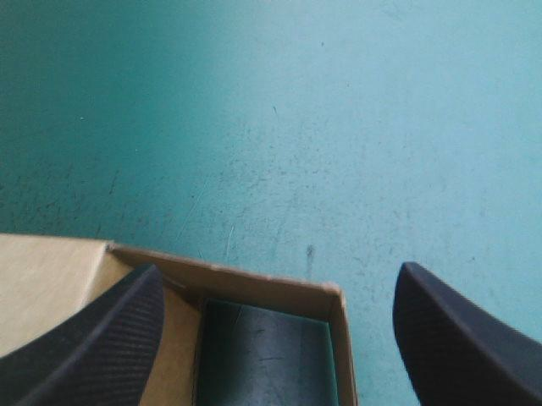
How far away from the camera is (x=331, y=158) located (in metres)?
0.393

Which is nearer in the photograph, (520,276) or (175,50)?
(520,276)

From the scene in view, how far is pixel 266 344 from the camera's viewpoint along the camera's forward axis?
34.0cm

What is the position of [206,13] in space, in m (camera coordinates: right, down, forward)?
(-0.071, -0.189, 0.466)

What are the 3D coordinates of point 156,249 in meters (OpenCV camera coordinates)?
(-0.102, 0.060, 0.376)

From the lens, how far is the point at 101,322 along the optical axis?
8.6 centimetres

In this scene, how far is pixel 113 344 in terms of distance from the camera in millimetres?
89

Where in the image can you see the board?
(255,287)

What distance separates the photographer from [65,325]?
86mm

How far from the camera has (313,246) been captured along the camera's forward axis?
365 millimetres

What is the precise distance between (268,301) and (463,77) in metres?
0.286

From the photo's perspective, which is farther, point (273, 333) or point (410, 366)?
point (273, 333)

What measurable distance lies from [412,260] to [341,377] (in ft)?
0.363

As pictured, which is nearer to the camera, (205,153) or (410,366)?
(410,366)

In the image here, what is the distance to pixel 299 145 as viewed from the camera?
1.315ft

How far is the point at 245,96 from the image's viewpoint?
426 mm

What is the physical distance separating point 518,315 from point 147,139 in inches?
14.15

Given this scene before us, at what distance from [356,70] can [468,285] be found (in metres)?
0.227
